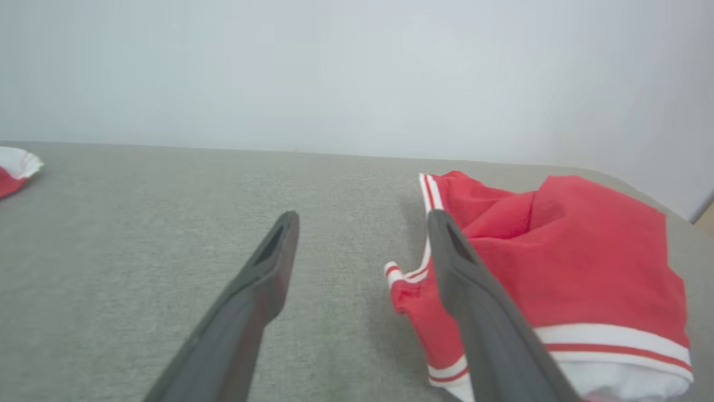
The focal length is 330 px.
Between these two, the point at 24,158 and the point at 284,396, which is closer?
the point at 284,396

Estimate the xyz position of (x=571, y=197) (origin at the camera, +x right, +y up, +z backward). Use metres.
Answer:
(0.142, 0.002, -0.211)

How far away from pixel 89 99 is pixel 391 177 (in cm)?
45.8

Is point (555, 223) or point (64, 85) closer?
point (555, 223)

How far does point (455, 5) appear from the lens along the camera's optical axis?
0.525 m

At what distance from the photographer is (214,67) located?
1.603ft

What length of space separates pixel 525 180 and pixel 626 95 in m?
0.483

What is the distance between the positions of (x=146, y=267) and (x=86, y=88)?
0.408 m

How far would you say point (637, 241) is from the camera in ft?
0.630

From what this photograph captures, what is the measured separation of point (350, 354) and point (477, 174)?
338 mm

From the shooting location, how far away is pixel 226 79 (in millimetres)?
502

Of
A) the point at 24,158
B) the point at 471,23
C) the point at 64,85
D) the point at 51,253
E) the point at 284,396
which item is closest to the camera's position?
the point at 284,396

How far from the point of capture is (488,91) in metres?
0.619

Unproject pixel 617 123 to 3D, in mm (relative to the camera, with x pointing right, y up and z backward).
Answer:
(606, 182, -735)

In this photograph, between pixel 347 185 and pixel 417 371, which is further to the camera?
pixel 347 185

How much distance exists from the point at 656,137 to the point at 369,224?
91.3 centimetres

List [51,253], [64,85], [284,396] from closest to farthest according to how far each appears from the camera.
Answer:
[284,396] → [51,253] → [64,85]

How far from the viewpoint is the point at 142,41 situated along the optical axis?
0.451m

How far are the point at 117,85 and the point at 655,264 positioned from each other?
63.3 cm

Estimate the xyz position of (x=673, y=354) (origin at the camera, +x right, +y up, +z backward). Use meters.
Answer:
(0.160, -0.077, -0.151)

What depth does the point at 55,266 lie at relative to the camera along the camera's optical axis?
20.3 centimetres

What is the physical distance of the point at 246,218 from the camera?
0.273 meters

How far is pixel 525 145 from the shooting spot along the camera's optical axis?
706mm
